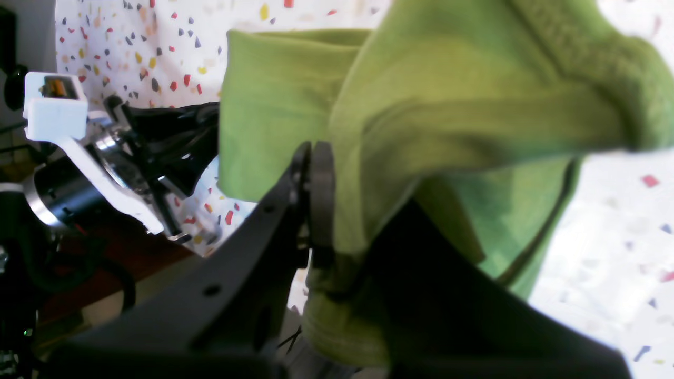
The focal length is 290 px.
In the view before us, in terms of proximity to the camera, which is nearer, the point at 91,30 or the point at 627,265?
the point at 627,265

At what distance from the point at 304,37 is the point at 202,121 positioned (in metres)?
0.108

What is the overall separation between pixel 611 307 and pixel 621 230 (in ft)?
0.167

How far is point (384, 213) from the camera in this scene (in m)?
0.088

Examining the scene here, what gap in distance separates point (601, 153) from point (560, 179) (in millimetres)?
23

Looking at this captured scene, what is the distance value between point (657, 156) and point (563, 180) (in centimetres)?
4.2

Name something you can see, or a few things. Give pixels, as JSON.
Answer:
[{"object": "t-shirt", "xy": [447, 106]}]

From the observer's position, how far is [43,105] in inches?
6.49

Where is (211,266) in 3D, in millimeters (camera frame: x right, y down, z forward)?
(-28, 17, 64)

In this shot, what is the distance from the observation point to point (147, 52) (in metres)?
0.309

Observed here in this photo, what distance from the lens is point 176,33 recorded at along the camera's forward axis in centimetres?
28.1

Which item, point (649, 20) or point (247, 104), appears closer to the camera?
point (649, 20)

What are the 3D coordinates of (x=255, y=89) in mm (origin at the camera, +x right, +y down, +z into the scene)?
(-61, -75, 213)

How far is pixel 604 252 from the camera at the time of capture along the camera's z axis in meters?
0.167

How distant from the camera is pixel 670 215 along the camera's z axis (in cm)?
14.9

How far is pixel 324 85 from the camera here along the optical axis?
0.632 ft

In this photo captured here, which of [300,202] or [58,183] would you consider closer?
[300,202]

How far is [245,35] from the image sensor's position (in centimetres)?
22.4
